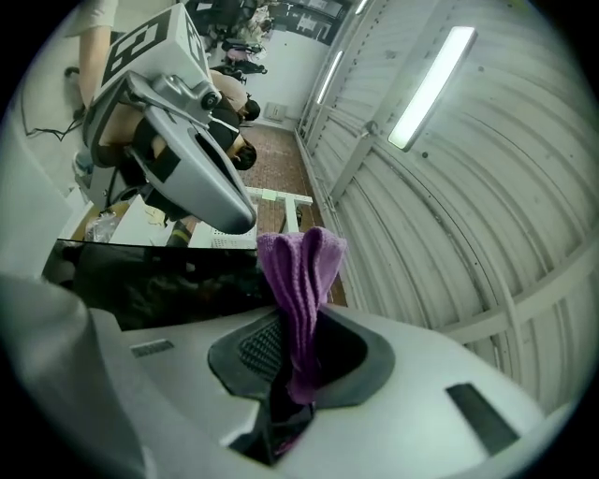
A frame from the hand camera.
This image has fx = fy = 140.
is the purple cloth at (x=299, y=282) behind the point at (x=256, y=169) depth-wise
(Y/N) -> N
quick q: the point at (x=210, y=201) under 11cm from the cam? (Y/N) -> Y
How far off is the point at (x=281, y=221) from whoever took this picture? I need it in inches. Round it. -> 64
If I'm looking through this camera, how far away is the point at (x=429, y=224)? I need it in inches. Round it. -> 36
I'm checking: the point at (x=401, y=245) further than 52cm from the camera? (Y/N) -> Y
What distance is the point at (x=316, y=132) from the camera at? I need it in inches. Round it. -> 121
